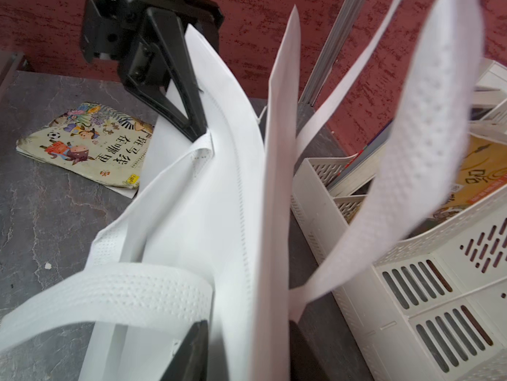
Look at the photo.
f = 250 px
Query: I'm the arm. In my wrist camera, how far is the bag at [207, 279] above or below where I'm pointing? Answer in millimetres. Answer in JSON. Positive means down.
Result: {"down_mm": -7}
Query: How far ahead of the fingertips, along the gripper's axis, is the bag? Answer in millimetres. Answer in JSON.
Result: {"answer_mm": 21}
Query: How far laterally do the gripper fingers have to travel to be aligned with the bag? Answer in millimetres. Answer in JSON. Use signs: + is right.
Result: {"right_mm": -16}
